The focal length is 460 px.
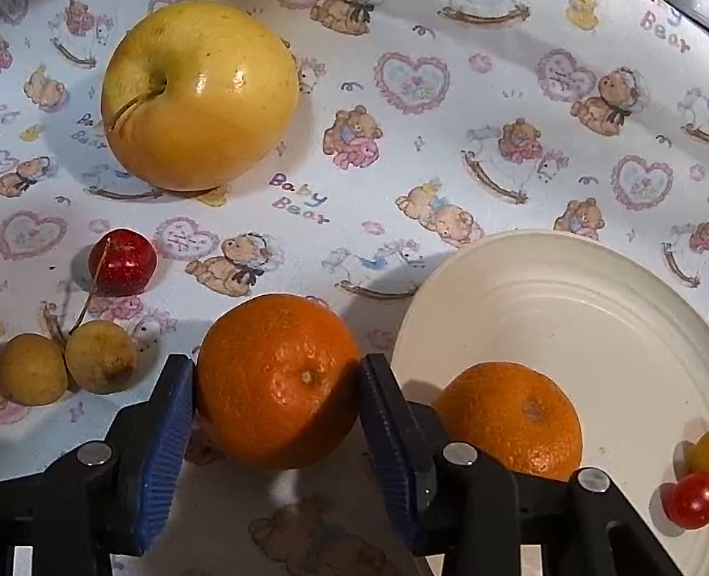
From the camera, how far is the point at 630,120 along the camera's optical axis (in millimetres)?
184

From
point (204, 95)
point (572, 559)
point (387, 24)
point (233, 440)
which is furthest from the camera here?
point (387, 24)

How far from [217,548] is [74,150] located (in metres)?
0.22

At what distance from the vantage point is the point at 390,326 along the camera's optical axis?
183 millimetres

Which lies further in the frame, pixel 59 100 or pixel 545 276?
pixel 59 100

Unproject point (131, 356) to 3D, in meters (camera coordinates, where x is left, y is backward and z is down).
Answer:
(0.069, -0.131, 0.023)

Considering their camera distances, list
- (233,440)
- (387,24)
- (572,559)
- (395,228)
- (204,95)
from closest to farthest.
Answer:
(572,559) → (233,440) → (204,95) → (387,24) → (395,228)

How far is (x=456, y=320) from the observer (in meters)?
0.17

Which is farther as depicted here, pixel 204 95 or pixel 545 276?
pixel 545 276

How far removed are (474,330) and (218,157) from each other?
0.410ft

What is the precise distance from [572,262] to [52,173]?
26.7 centimetres

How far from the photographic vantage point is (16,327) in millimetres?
139

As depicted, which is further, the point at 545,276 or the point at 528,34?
the point at 545,276

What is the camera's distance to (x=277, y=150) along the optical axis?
9.26 inches

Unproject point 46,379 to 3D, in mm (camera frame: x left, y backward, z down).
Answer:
(93, -116, 31)

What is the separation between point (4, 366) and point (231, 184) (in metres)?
0.14

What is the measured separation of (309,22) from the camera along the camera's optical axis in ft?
0.64

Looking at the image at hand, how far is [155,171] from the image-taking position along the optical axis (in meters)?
0.18

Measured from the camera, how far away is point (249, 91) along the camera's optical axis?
16.8 centimetres

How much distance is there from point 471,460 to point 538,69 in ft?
0.58

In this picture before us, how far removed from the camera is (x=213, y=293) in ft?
0.57

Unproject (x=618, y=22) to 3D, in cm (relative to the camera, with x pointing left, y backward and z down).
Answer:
(-12.3, -15.3, -11.0)

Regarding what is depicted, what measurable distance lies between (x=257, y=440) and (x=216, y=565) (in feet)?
0.14
